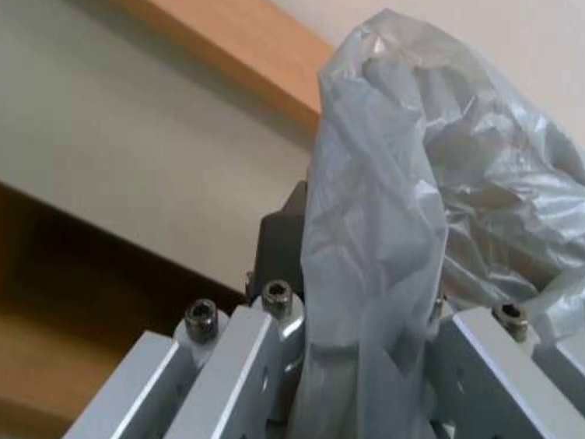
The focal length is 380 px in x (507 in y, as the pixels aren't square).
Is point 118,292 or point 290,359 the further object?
point 118,292

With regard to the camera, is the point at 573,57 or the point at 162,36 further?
the point at 573,57

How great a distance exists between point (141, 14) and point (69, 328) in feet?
1.225

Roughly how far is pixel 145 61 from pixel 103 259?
394mm

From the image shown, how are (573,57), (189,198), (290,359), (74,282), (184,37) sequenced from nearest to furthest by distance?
(290,359) < (184,37) < (189,198) < (74,282) < (573,57)

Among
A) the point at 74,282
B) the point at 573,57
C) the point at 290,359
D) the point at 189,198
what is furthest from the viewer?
the point at 573,57

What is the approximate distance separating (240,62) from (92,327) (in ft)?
1.276

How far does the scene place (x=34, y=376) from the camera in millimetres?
442

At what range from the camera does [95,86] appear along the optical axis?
287 mm

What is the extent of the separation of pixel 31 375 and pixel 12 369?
0.020 meters

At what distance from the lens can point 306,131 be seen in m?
0.308

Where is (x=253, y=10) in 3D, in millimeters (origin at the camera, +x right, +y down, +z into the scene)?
(-45, -183, 437)

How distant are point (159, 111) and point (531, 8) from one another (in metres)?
0.664

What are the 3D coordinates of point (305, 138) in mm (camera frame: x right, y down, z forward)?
(11, -51, 314)

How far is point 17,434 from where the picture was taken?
0.449 meters

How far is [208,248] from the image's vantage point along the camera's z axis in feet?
1.177

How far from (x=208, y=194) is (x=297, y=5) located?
37.2 cm

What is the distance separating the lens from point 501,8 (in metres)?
0.640

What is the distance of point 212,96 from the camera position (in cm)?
29.5

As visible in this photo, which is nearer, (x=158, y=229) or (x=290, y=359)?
(x=290, y=359)

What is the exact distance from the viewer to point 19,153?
305 millimetres

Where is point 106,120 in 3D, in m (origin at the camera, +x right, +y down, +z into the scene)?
(-0.147, -0.059, 0.298)

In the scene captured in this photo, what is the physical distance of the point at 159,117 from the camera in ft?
0.987
